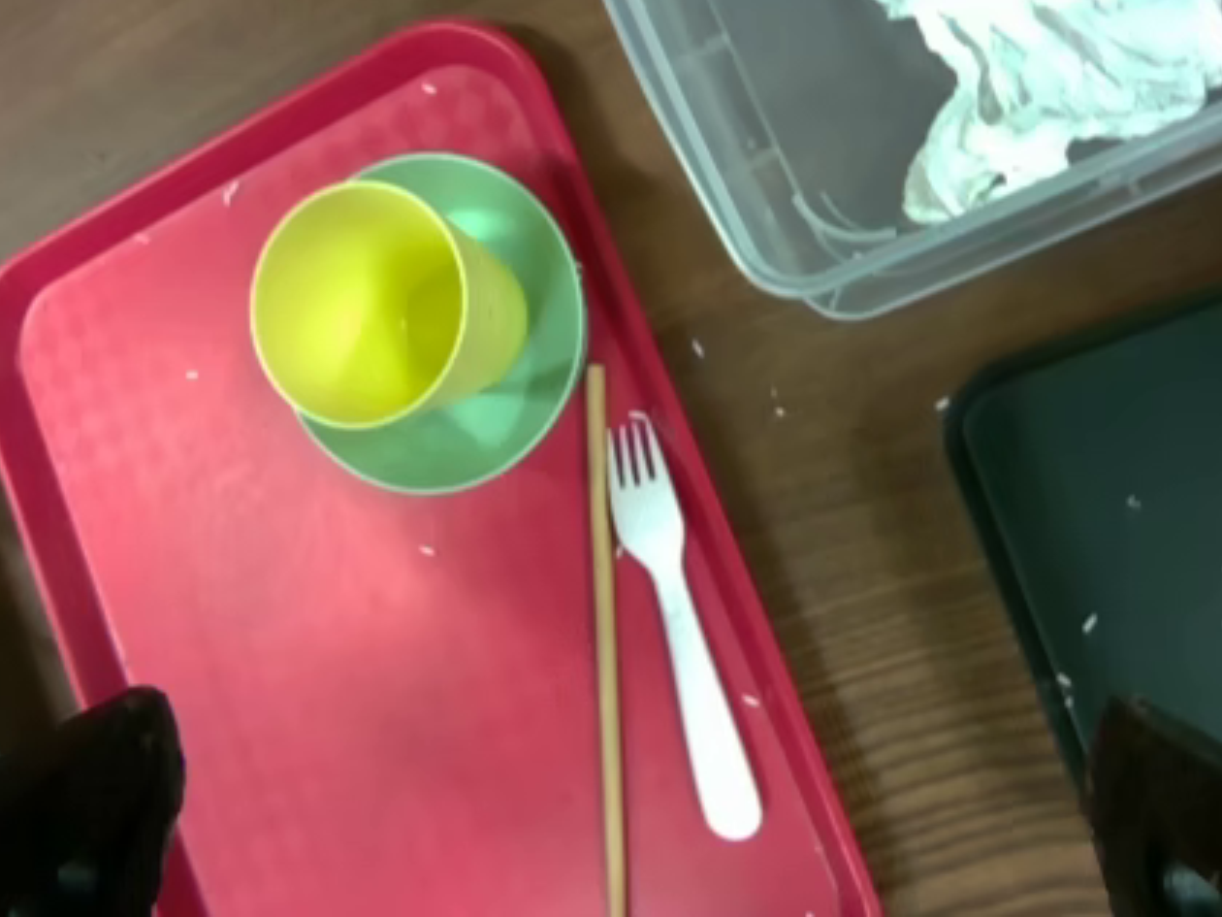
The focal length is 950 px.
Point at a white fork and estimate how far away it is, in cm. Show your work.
Pixel: (650, 525)
Edge pixels: (620, 428), (745, 837)
Size in the image = √((745 − 620)² + (837 − 428)²) = 428 px
Real size ≈ 15.9 cm
Distance = focal length × real size ÷ size in the image = 950 × 15.9 ÷ 428 = 35.3 cm
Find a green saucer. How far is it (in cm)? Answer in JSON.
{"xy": [455, 446], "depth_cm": 33.9}
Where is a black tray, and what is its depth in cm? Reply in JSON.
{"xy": [1127, 435], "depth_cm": 32.0}
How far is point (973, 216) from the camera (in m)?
0.244
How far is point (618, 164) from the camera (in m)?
0.365
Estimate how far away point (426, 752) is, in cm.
38.6
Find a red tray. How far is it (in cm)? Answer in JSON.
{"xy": [370, 668], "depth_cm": 39.2}
